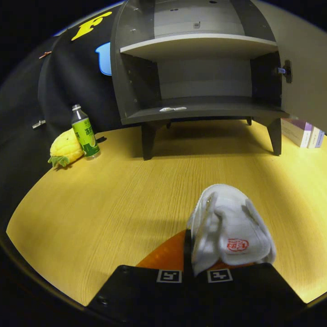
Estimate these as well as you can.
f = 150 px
The point at 111,174 has a depth from the camera of 0.38 metres.
The point at 87,78 and the point at 70,156 are 0.50 metres apart.
In this photo, of the point at 146,143 and the point at 87,78, the more distant one is the point at 87,78.
Of the pair the point at 225,155 and the point at 70,156, the one farther out is the point at 70,156.
Depth-wise, of the point at 179,156 and the point at 167,201, the nearer is the point at 167,201.
Measured in 3D, the distance from the point at 111,174 to the point at 225,155 is 0.30 metres.
Going straight from the point at 146,143 to the point at 179,156 covers 0.09 metres.
